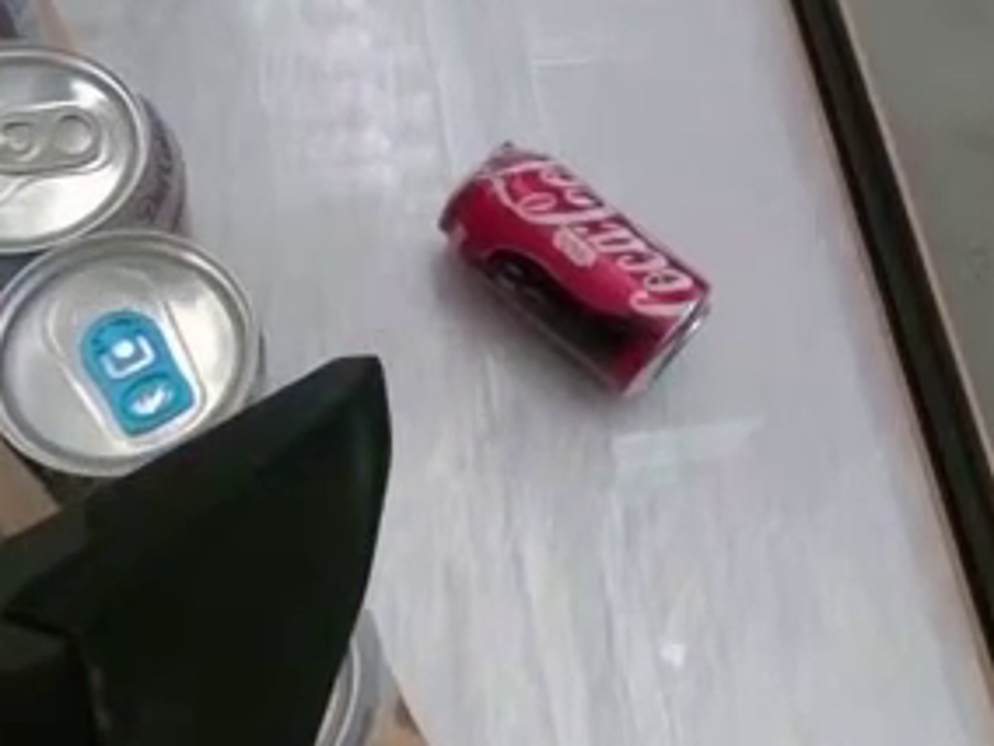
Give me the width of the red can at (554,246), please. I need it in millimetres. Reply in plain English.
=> Measured across, the red can at (554,246) comes to 62mm.
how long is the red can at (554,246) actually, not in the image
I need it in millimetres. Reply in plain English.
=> The object referred to as the red can at (554,246) is roughly 120mm long.
